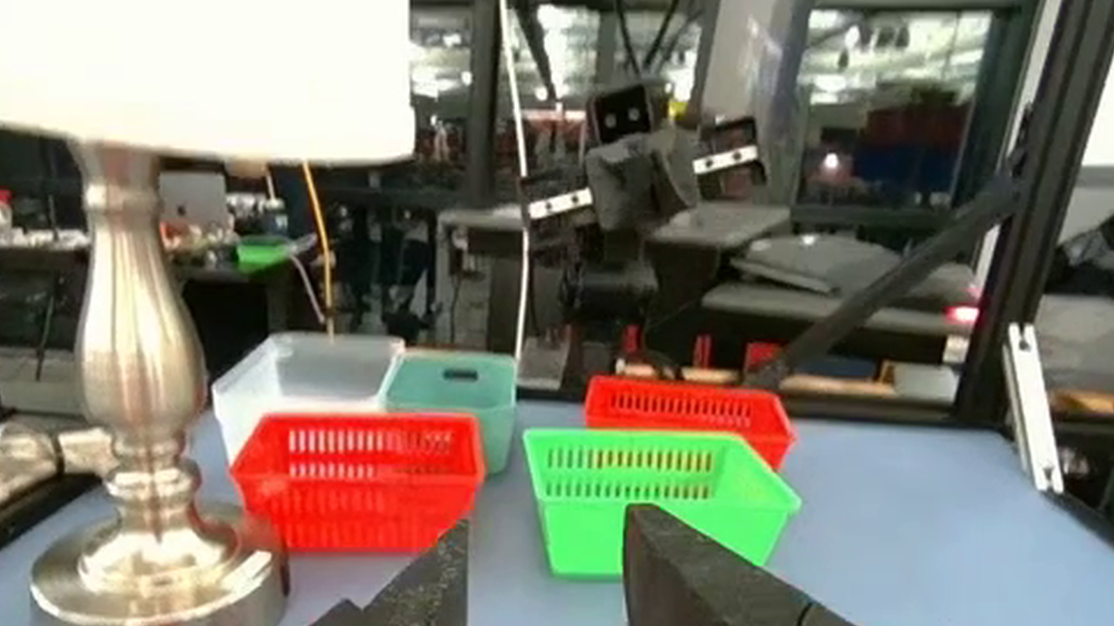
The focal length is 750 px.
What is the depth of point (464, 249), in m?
1.21
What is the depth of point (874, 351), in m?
0.93
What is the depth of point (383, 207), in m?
3.14
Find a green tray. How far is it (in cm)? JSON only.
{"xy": [695, 474], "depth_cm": 52.6}
